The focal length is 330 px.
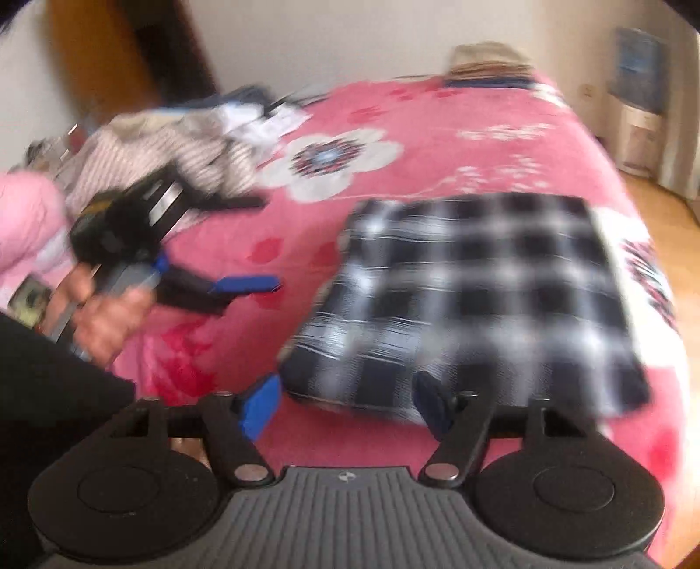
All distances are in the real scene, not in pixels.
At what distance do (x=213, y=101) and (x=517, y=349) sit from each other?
72.6 centimetres

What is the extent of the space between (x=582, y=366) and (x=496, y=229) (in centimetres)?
15.8

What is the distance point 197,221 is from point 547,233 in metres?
0.495

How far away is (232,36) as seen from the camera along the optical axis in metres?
1.466

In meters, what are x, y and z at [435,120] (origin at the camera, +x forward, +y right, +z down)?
(0.555, 0.172, -0.353)

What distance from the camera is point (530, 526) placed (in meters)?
0.040

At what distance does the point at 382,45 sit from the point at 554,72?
0.948 meters

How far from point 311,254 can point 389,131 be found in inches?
13.58

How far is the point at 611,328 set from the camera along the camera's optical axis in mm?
199

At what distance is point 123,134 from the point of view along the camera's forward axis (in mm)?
407

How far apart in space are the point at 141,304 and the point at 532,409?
25.4 centimetres

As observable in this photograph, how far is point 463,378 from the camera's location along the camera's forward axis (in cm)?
19.9

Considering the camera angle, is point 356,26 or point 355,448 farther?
point 356,26

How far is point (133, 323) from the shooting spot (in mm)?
210

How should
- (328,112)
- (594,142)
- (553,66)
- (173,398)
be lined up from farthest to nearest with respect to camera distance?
1. (553,66)
2. (328,112)
3. (594,142)
4. (173,398)

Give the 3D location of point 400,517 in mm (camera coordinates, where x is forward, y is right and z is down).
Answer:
(47, 9, 37)

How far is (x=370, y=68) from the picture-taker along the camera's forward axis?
1507 mm

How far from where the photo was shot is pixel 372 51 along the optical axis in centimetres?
141.9

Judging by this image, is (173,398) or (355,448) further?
(173,398)

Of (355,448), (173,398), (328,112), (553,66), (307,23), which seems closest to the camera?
(355,448)

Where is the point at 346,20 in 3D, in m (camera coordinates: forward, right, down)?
(1.290, -0.006, -1.525)

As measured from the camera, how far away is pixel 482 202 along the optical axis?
32.2 centimetres

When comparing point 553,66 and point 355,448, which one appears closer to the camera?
point 355,448
